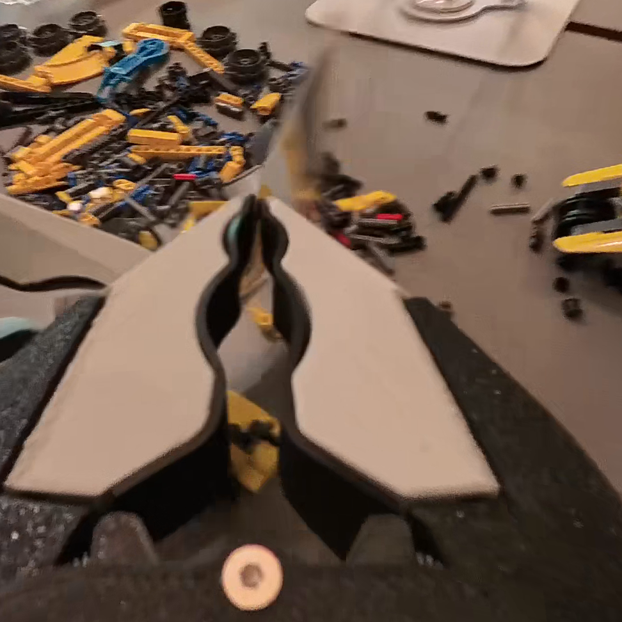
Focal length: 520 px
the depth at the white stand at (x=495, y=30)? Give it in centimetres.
45.1 cm.
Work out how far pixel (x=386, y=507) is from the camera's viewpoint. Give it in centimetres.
6.9 cm.
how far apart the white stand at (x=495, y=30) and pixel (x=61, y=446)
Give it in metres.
0.510 m.
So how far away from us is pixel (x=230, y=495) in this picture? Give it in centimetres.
24.0 cm.
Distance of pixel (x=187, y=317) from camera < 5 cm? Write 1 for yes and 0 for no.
0
